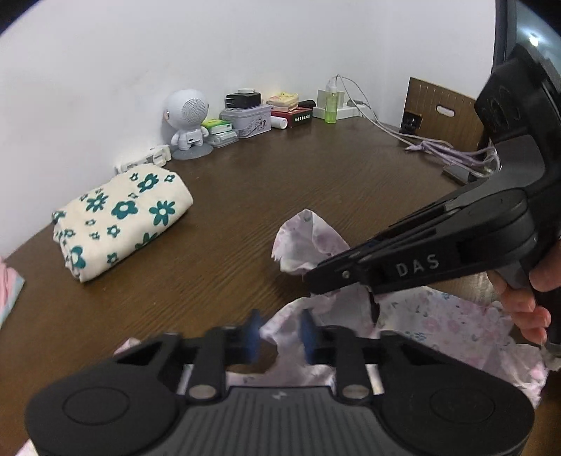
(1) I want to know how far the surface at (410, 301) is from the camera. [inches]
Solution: roughly 8.2 inches
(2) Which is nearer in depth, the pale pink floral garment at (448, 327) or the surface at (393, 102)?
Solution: the pale pink floral garment at (448, 327)
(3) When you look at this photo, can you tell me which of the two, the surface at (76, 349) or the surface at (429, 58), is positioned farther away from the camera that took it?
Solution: the surface at (429, 58)
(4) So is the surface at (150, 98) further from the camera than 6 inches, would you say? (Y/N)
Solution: Y
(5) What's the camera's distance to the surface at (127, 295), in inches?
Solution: roughly 8.5 inches
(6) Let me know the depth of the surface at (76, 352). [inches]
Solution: roughly 6.5 inches
